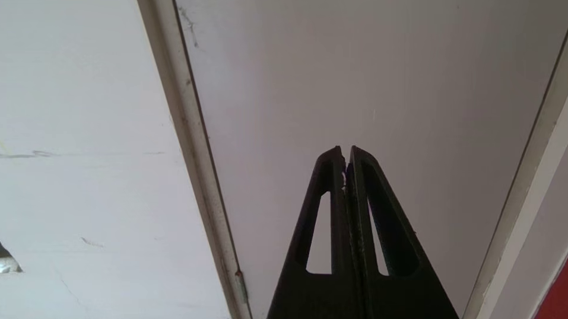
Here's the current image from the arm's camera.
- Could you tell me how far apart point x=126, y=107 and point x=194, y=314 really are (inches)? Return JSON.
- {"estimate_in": 20.6}
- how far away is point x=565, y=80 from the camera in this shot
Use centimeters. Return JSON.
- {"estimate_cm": 51.2}
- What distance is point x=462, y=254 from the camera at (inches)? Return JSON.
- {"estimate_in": 28.8}
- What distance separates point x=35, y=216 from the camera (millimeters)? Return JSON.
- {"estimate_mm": 716}
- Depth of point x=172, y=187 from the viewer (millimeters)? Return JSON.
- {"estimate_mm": 647}
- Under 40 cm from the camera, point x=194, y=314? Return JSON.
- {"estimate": false}
